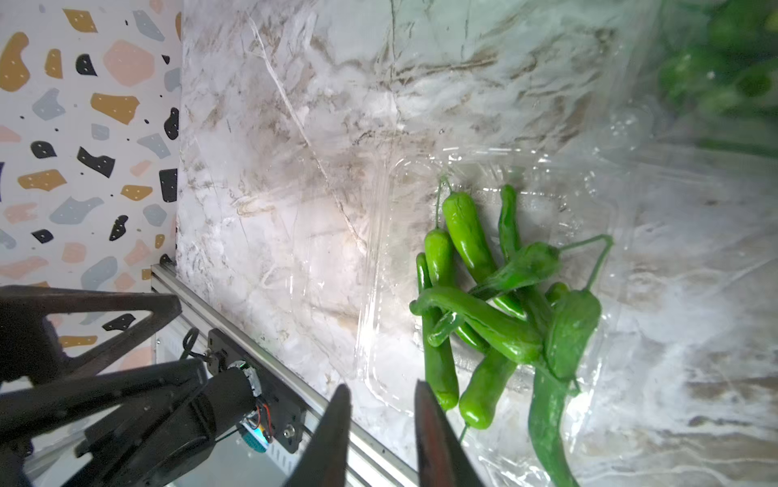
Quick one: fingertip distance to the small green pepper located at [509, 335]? Right now, the small green pepper located at [509, 335] is 7.2 centimetres from the gripper tips.
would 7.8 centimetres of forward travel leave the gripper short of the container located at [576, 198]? yes
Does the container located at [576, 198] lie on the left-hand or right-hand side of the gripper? To grasp the container located at [576, 198], the jaws have to slide right.
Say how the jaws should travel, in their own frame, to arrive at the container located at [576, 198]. In the end effector's own frame, reaching the container located at [576, 198] takes a move of 12.2 centimetres to the right, 3.3 centimetres up and 10.6 centimetres forward.
